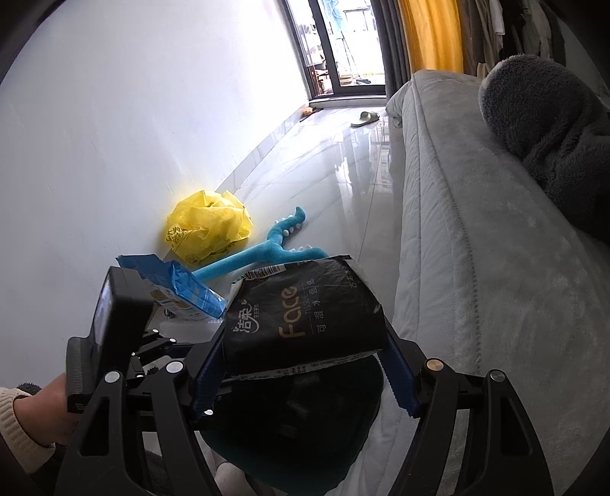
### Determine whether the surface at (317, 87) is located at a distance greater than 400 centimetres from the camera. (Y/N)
N.

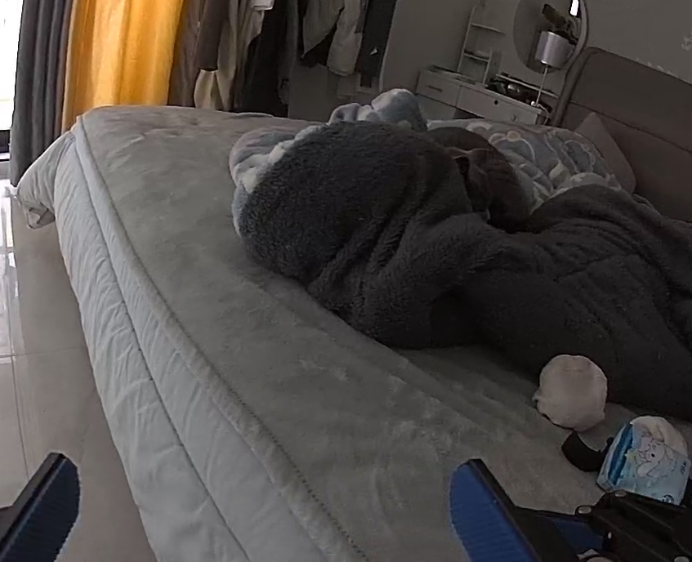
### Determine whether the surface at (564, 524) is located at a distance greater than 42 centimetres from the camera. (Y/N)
N.

